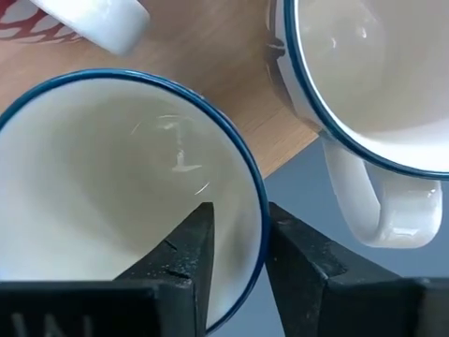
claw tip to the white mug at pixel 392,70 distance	12.9 centimeters
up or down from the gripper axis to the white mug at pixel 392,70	up
